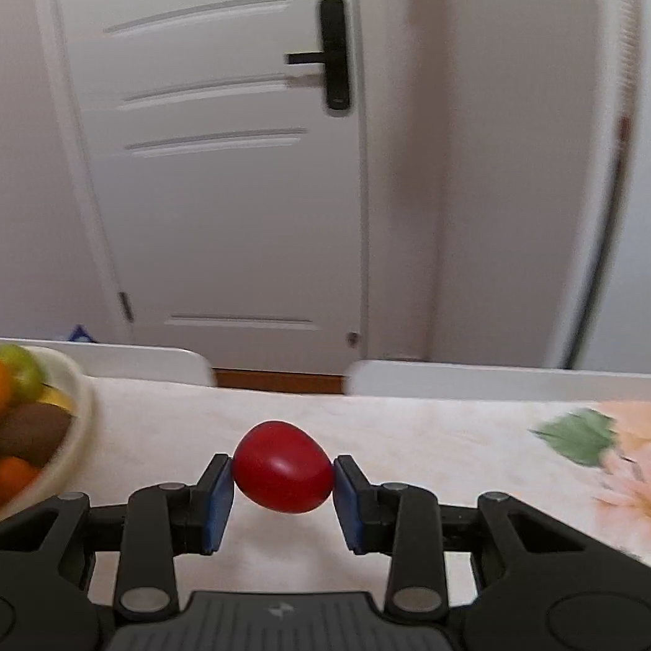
Prompt: Looking at the larger red tomato at (281, 468), how wide is it?
Response: It measures about 3.0 centimeters.

Prompt: Let me know the depth of the brown fruit at (30, 432).
Response: Close to 28.2 centimeters.

Prompt: Which is further off, the larger red tomato at (281, 468) or the pale floral cloth?
Response: It would be the pale floral cloth.

